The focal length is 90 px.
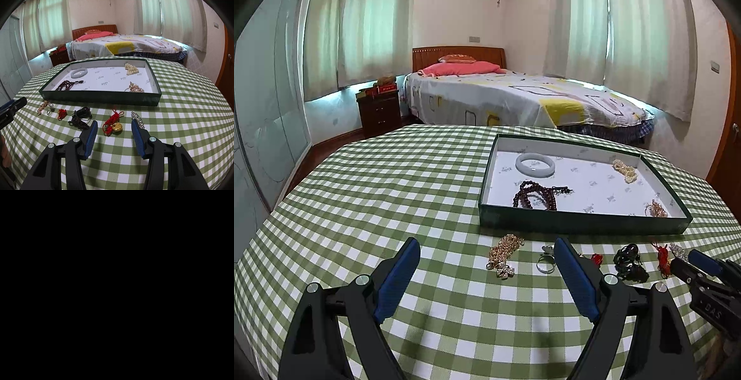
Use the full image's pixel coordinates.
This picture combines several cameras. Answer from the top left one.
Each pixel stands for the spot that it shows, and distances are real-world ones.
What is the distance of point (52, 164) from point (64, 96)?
0.183 m

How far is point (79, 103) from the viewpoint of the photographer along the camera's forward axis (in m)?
0.200

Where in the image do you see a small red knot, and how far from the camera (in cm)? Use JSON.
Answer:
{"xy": [62, 114], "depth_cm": 16.9}

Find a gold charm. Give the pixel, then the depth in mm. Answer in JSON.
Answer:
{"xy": [114, 124], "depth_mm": 148}

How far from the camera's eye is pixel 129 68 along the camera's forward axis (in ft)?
0.980

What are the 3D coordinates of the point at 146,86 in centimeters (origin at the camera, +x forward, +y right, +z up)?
(22.7, 8.6, 3.6)

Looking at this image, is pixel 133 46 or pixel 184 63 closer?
pixel 133 46

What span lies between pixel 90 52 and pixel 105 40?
170 mm

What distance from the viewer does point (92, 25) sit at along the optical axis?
1.840 meters

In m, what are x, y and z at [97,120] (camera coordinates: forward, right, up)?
(0.164, -0.031, -0.037)

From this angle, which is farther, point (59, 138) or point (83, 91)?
point (83, 91)

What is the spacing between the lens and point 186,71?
0.994ft

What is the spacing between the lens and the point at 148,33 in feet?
4.463

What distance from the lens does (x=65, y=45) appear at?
5.436 ft

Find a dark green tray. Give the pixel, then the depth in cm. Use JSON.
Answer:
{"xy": [101, 97], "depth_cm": 18.0}

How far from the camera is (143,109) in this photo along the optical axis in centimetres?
17.5

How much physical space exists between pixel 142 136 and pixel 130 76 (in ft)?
0.728

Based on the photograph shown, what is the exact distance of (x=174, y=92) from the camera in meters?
0.206

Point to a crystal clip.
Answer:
(138, 119)

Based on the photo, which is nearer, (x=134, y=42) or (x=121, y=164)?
(x=121, y=164)

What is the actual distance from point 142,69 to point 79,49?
111.8 centimetres
